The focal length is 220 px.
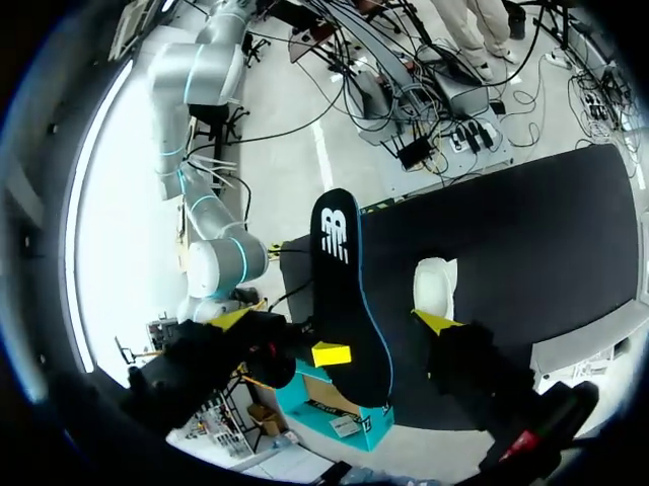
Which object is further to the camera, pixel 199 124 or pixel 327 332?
pixel 199 124

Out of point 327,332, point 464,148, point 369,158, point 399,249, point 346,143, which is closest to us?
point 327,332

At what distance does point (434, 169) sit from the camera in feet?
3.352

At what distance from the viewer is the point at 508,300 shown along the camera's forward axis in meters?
0.330

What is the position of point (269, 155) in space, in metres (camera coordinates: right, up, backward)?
(-0.715, 0.919, -2.237)

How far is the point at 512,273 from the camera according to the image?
32.9 cm

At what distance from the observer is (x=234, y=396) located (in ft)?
7.793

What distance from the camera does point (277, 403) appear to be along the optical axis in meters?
2.283

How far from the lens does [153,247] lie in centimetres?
210.8

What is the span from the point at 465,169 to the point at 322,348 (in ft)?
3.611

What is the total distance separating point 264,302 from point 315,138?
180.9cm

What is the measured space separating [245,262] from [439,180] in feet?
3.383

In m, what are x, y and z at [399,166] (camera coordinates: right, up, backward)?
(0.390, 0.406, -1.158)

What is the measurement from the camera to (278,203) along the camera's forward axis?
6.888ft

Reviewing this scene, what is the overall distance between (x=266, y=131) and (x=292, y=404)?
8.646 feet

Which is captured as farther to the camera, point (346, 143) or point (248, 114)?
point (248, 114)

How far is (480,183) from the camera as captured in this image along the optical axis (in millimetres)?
376

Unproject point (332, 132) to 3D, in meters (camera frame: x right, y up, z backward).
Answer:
(0.000, 0.874, -1.645)

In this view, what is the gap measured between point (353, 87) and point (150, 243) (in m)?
2.918

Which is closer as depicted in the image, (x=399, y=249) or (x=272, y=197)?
(x=399, y=249)

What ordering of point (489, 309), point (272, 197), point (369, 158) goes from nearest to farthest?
point (489, 309) → point (369, 158) → point (272, 197)

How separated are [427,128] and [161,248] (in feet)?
10.392

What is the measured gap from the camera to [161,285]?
82.77 inches
